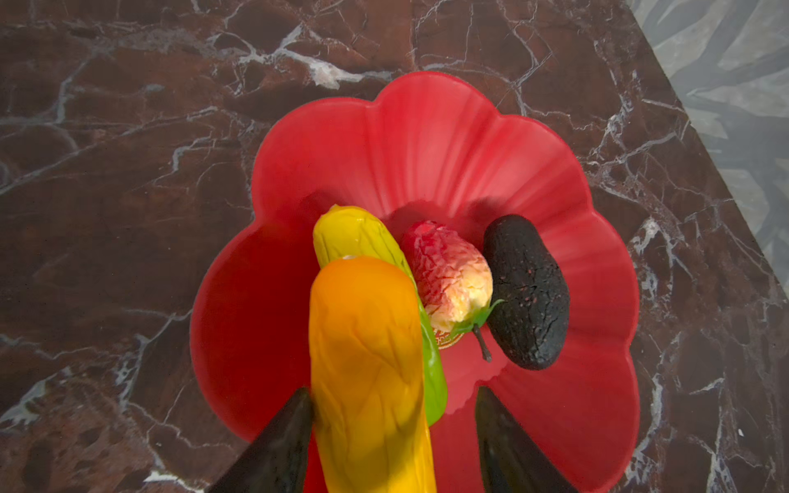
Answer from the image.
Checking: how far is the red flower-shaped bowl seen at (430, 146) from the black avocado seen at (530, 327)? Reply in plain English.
~123 mm
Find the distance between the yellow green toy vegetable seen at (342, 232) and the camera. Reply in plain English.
Roughly 136 mm from the viewpoint.
